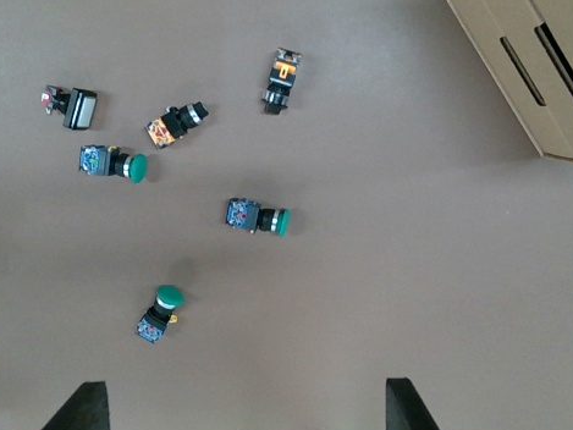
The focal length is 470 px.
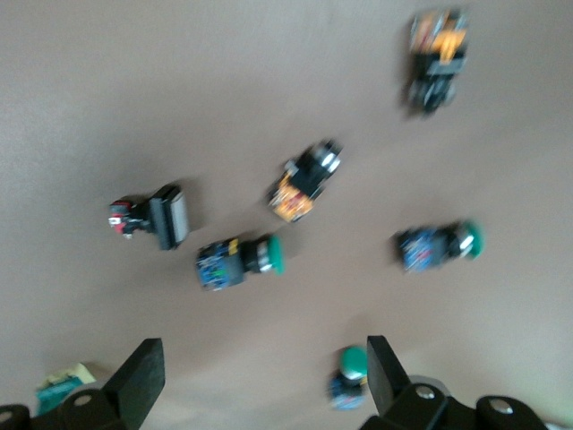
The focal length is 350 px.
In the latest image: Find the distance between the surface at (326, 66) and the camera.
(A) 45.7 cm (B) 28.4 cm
(B)
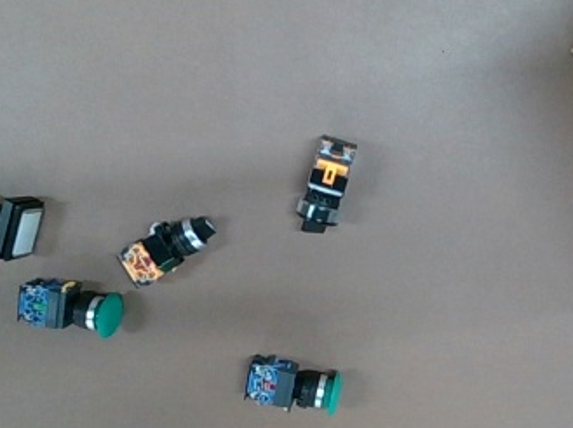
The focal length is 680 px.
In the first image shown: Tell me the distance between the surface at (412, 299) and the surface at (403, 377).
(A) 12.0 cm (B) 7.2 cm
(A)
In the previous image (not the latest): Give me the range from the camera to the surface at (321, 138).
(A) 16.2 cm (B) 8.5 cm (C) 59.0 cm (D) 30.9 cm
(D)
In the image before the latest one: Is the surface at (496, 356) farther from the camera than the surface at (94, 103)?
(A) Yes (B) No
(A)
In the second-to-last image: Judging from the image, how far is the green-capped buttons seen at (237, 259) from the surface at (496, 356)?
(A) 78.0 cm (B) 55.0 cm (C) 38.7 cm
(C)
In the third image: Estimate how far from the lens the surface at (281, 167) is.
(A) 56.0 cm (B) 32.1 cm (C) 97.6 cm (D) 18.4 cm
(A)
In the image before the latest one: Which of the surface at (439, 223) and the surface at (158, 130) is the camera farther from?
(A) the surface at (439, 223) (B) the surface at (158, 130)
(A)
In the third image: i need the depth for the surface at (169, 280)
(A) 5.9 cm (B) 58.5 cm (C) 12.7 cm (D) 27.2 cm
(B)
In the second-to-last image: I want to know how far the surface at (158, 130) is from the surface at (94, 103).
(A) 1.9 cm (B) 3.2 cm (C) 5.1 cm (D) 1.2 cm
(C)
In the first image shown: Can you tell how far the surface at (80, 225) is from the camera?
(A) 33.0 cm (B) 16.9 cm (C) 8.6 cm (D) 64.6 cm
(D)
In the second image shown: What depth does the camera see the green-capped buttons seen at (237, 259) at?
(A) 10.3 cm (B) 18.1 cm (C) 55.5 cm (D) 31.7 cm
(D)
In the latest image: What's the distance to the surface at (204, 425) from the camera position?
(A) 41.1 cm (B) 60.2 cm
(B)
